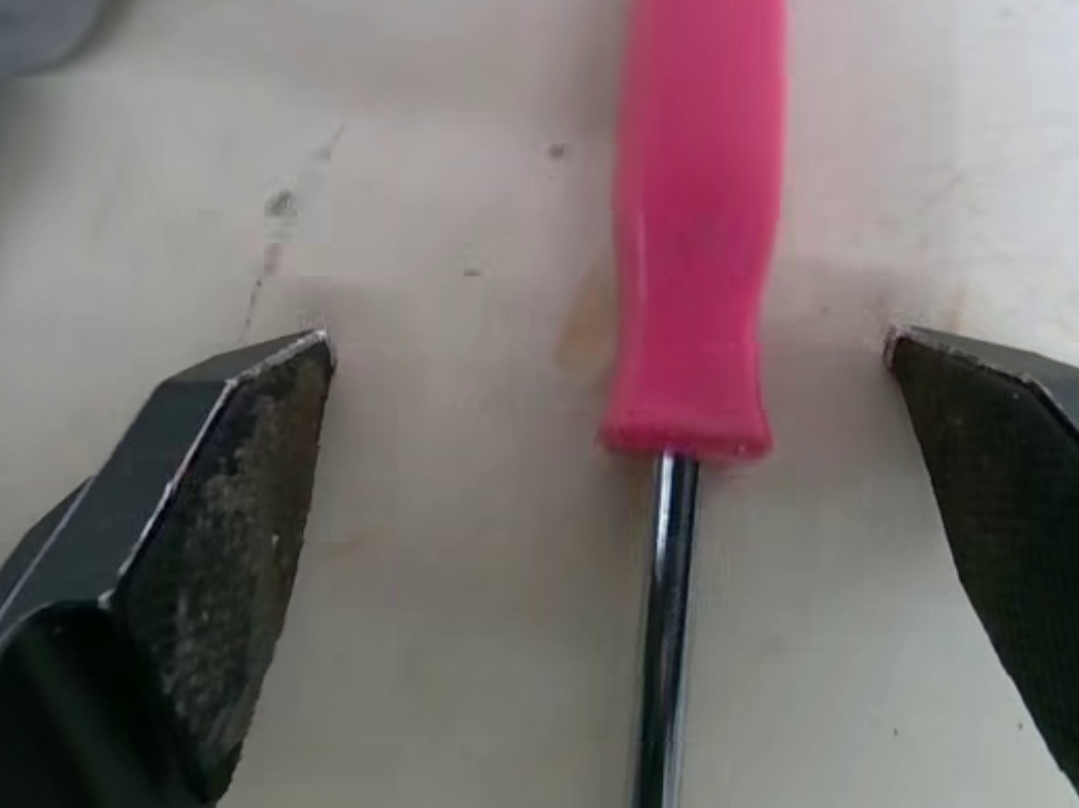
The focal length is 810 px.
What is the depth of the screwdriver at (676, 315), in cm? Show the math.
True size ~ 1.6 cm
Opposite edges: (623, 313), (758, 319)
Size in the image = sqrt((758 - 623)**2 + (319 - 313)**2) = 135 px
Distance from the camera = focal length * true size / size in the image = 810 * 1.6 / 135 = 9.6 cm
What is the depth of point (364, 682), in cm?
8.8
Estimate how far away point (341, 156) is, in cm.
11.2
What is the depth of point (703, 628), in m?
0.091
